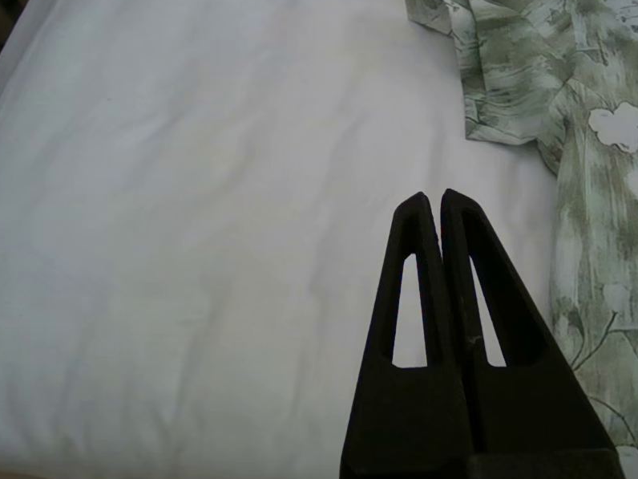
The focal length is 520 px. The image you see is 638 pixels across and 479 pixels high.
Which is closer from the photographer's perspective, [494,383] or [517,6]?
[494,383]

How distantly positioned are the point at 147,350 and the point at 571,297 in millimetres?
238

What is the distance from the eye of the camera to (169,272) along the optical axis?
0.323 m

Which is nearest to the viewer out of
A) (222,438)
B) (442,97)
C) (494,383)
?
(494,383)

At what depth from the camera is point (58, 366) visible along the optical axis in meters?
0.316

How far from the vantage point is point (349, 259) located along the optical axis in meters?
0.311

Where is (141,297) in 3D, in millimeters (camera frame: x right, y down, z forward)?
(-100, 33, 318)

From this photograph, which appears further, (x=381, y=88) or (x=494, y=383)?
(x=381, y=88)

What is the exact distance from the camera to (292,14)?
0.420 m

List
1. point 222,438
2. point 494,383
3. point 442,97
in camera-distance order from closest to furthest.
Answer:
point 494,383 → point 222,438 → point 442,97

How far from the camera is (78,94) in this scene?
396 mm

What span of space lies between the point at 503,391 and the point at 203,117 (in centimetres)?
33.7

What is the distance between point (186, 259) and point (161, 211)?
4.0 centimetres

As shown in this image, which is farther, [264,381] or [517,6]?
[517,6]

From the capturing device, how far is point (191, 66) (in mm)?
401

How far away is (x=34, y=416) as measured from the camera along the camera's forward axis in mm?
317

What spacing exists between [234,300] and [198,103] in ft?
0.508

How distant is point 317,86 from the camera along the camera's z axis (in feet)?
1.254

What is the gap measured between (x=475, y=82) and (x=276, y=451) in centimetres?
27.7

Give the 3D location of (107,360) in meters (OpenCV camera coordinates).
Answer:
(-0.116, 0.067, 0.310)

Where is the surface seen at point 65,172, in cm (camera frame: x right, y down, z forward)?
(-16.3, -4.4, 36.7)

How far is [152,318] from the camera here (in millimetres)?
313

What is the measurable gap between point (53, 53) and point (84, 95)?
5.1cm
